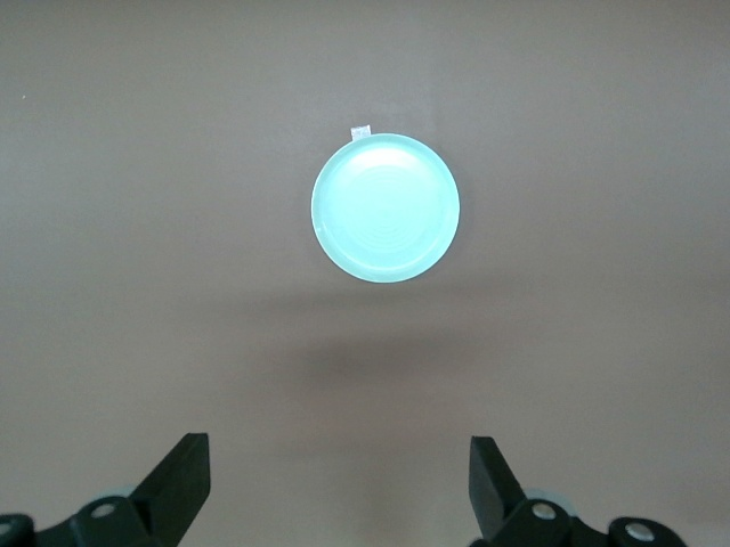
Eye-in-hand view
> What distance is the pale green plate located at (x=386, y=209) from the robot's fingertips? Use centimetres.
Around 43.1 centimetres.
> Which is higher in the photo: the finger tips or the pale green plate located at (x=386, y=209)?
The pale green plate located at (x=386, y=209).
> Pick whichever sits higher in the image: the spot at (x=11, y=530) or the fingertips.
The fingertips.
